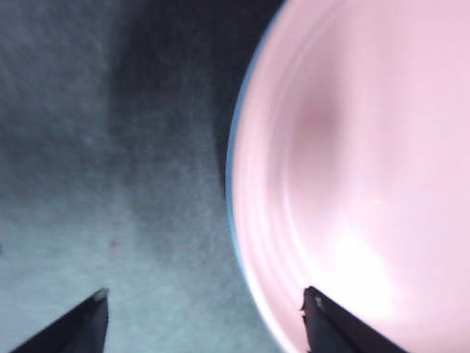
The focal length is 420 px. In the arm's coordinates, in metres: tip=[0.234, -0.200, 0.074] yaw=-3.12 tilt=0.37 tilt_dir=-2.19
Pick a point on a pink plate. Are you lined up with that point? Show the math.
Pink plate: pixel (368, 162)
Going straight down, the gripper lands at: (180, 263)
Gap right in the image ≈ 0.082 m
Gap up in the image ≈ 0.041 m
Image right, in the arm's axes = (cos(yaw), sin(yaw)) = (cos(-3.12), sin(-3.12)) = (-1.000, -0.022)
Image up, in the arm's axes = (-sin(yaw), cos(yaw)) = (0.022, -1.000)
Move = gap right × image right + gap up × image up = 0.082 × (-1.000, -0.022) + 0.041 × (0.022, -1.000) = (-0.081, -0.043) m
Target = tip + move = (0.234, -0.200) + (-0.081, -0.043) = (0.153, -0.243) m
Length of the move = √((-0.081)² + (-0.043)²) = 0.092 m
Lined up (within 0.02 m)? 0.092 ≥ 0.02, so no
